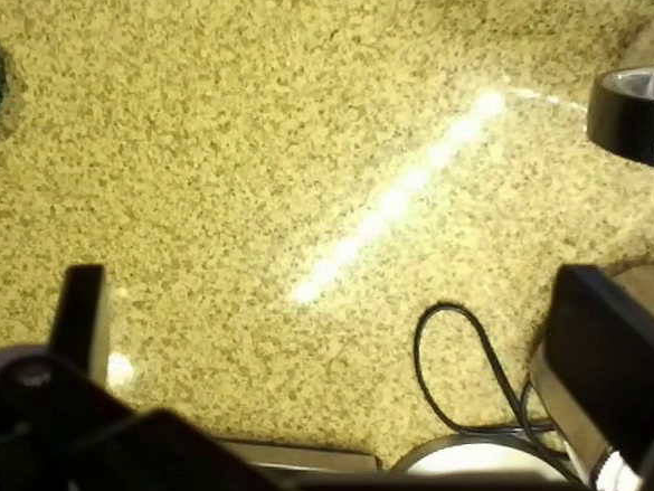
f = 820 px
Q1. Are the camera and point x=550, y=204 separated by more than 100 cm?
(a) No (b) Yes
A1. a

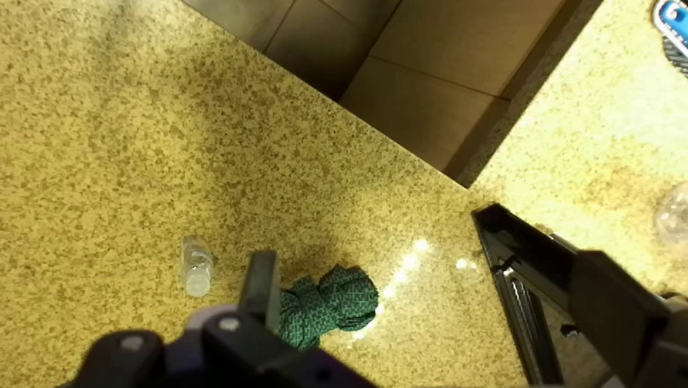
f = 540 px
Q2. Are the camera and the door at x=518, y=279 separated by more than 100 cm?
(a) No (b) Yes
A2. a

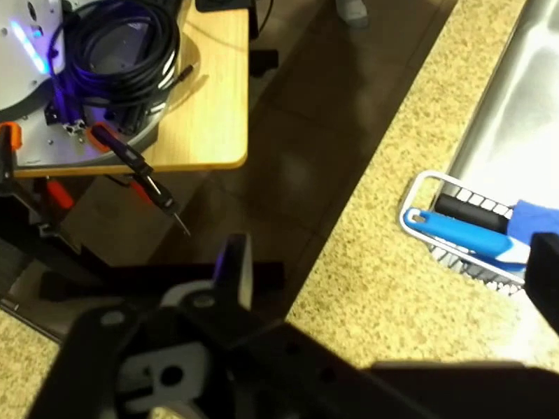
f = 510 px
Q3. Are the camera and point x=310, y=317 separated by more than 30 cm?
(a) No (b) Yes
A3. b

